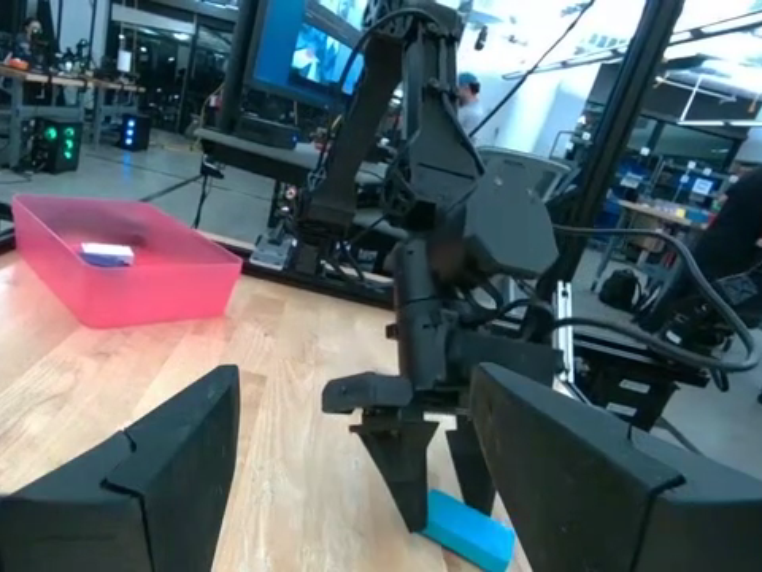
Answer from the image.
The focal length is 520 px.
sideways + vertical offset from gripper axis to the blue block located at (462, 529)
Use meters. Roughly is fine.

0.09 metres to the right; 0.21 metres down

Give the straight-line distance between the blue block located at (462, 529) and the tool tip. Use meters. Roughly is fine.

0.28 metres

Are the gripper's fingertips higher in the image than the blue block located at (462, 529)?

yes

